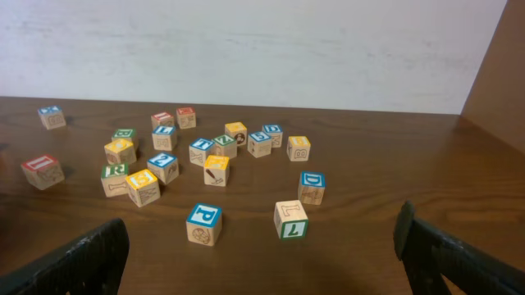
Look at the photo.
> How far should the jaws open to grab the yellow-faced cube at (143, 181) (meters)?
Around 0.037 meters
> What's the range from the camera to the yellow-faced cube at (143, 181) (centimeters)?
Around 32.1 centimeters
